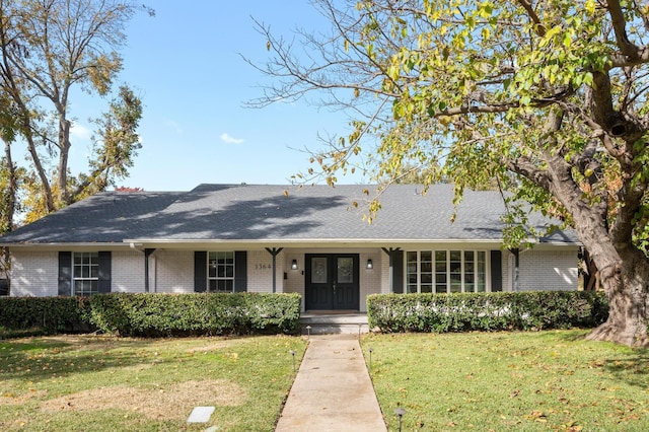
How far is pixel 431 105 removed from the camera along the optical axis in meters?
5.81

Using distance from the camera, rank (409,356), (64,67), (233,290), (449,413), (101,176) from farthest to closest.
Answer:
(101,176), (64,67), (233,290), (409,356), (449,413)

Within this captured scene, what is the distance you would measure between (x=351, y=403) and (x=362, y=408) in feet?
0.94

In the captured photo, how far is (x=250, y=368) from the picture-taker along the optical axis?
30.2 feet

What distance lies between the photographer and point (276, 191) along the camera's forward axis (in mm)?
20609

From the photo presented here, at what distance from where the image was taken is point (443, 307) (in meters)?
13.8

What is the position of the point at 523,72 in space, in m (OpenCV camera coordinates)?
(2.08, -1.50, 5.23)

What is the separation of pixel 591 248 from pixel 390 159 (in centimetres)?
577

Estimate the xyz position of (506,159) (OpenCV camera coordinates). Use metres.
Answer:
(4.11, -1.27, 11.30)

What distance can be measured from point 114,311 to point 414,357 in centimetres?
845

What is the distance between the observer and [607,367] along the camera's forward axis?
890 cm

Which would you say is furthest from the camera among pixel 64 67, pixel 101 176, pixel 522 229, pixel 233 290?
pixel 101 176

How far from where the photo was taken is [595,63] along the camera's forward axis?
5430mm

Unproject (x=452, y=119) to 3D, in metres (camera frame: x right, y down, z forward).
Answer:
(2.35, -1.77, 9.16)

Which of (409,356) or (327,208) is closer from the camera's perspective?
(409,356)

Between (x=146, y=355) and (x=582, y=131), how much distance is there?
1084 centimetres

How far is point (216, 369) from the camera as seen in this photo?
9188mm

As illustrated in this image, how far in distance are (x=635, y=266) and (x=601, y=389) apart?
14.3 ft

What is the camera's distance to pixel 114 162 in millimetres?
29844

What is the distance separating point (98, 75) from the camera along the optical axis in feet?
82.5

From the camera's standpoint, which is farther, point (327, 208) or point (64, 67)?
point (64, 67)

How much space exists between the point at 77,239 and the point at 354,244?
878 centimetres

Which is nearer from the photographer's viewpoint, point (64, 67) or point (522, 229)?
point (522, 229)
